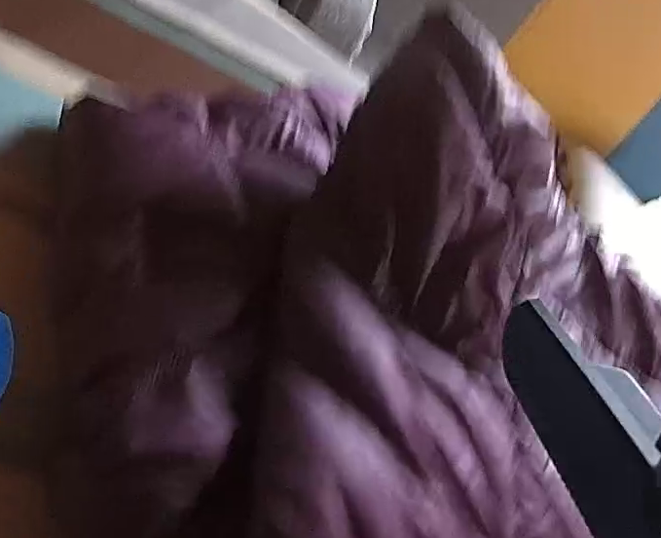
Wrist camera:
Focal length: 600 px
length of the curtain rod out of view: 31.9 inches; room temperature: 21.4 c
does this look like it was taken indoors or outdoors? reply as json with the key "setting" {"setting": "indoors"}
Is it the case that the quilted jacket near (351, 367) is closer to the camera than the surface at (96, 512)? Write 1 for yes and 0 for no. 0
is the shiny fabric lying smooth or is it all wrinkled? It's wrinkled and bunched up.
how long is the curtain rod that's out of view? The curtain rod is 31.9 inches long.
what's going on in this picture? A blurry close-up of a shiny, puffy purple garment, with a dark gripper finger at the right and blurred brown, orange and blue shapes around it.
